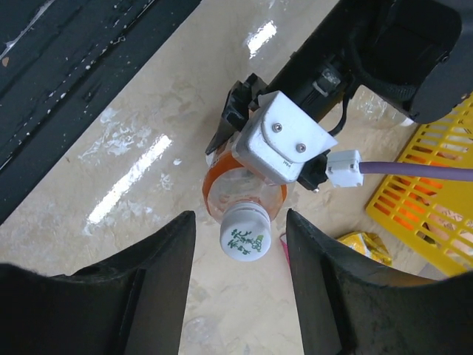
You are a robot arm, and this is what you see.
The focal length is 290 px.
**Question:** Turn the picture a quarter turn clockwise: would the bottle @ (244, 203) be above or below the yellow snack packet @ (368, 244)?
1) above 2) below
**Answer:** 1) above

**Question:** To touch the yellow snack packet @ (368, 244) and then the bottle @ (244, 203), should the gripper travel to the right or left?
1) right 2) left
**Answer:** 2) left

